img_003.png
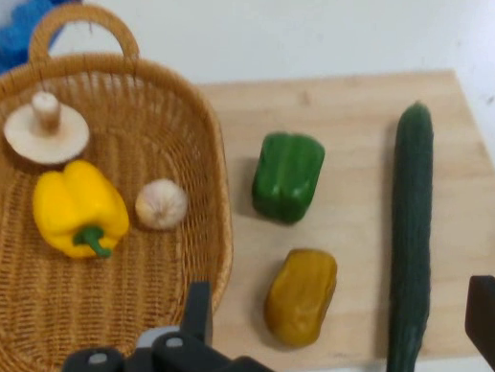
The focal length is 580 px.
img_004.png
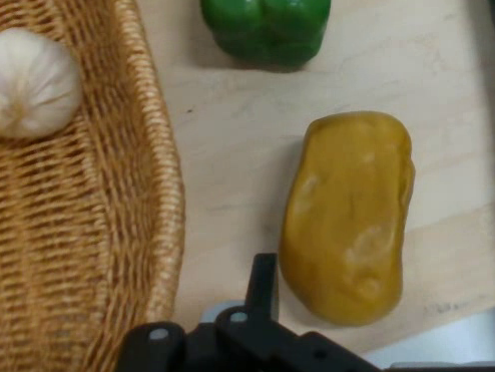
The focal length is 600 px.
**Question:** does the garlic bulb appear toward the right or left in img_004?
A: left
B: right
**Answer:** A: left

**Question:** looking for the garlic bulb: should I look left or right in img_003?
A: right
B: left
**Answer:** B: left

